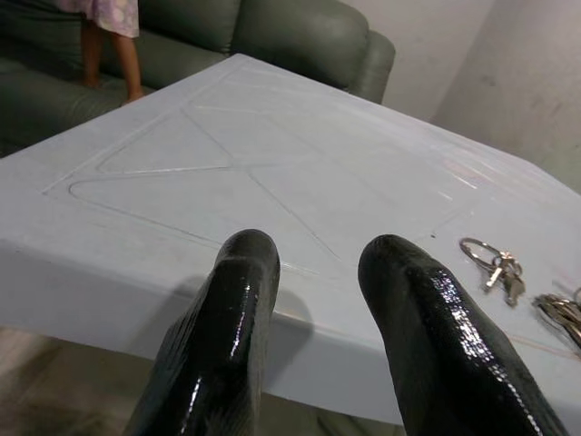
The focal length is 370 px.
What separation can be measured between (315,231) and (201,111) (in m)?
0.182

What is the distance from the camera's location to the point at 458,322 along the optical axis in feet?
0.211

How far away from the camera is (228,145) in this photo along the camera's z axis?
27.4 cm

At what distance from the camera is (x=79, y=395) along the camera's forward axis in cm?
83.8

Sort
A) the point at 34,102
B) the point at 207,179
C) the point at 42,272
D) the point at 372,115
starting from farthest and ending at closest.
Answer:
1. the point at 34,102
2. the point at 372,115
3. the point at 207,179
4. the point at 42,272

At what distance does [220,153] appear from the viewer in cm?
25.4

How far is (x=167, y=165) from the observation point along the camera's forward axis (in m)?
0.210

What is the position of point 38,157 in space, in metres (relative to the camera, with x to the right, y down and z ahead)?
(-0.117, -0.027, 0.166)

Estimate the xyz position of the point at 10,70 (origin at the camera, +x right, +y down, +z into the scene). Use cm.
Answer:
(-80.9, -41.6, 103.1)

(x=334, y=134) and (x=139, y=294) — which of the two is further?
(x=334, y=134)

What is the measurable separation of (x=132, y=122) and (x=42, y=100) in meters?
0.982

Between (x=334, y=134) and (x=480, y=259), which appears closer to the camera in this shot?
(x=480, y=259)

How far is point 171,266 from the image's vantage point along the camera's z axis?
0.451 ft

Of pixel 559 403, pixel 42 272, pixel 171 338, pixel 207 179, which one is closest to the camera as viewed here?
pixel 171 338

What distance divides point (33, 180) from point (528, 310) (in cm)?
26.6

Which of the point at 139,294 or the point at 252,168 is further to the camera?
the point at 252,168

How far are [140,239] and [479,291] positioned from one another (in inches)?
7.37

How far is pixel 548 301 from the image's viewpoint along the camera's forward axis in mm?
228

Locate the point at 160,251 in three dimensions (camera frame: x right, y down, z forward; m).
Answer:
(-0.053, 0.013, 0.143)

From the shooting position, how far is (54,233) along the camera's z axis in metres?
0.128

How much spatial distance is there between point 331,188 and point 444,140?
1.607 ft

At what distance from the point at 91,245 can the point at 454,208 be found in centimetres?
30.7

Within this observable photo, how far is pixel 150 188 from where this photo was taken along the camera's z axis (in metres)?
0.181
